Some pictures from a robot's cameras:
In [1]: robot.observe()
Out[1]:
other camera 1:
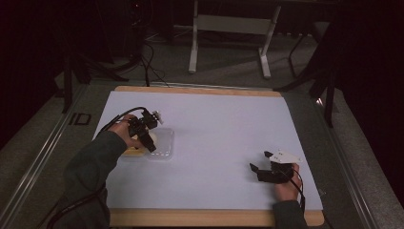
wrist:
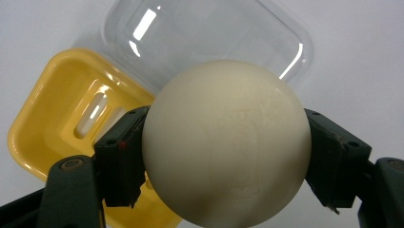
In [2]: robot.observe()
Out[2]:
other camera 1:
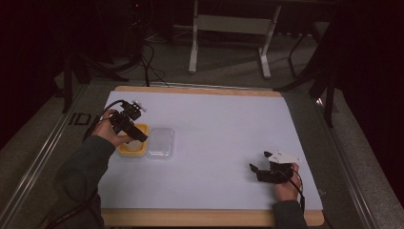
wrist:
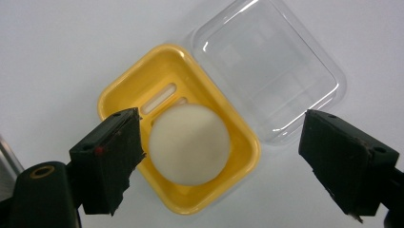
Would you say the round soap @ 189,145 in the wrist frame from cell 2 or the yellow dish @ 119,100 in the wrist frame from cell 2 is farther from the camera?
The yellow dish is further.
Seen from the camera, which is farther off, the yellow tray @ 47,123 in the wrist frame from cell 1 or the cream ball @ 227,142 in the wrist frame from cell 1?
The yellow tray is further.
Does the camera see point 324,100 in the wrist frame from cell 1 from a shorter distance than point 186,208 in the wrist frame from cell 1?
no
